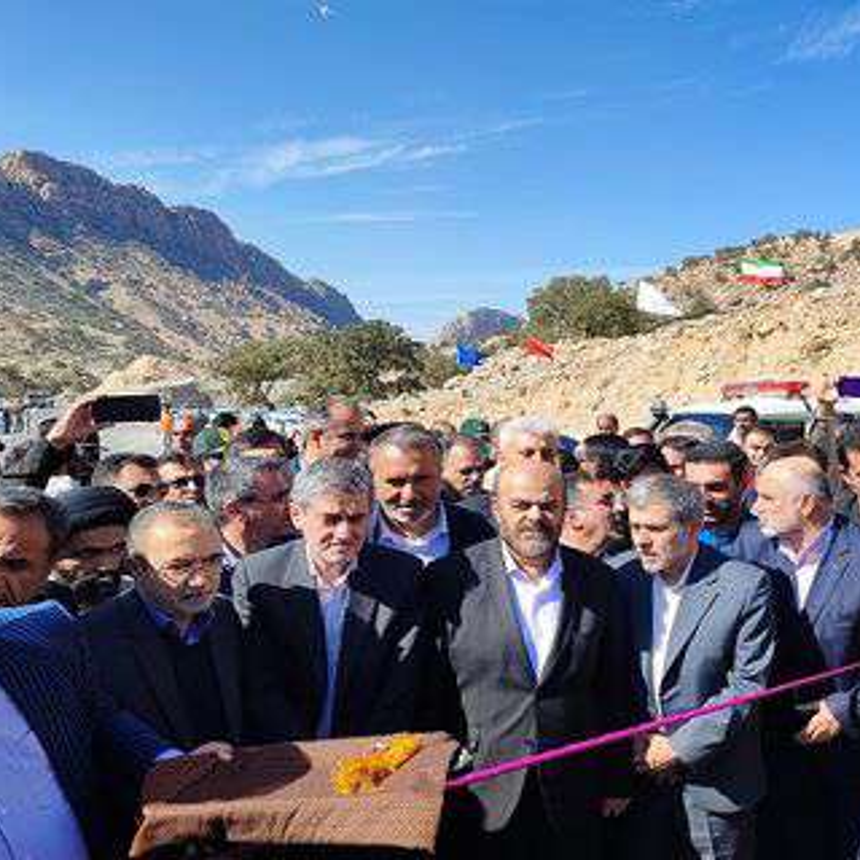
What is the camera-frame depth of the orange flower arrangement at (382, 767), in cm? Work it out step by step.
Edges: (333, 786), (423, 742)
True size across the view ≈ 25.5 cm
Size in pixels = √((423 − 333)² + (786 − 742)²) = 100 px
Focal length ≈ 920 px
Distance from the camera = focal length × true size / size in pixels = 920 × 25.5 / 100 = 234.6 cm
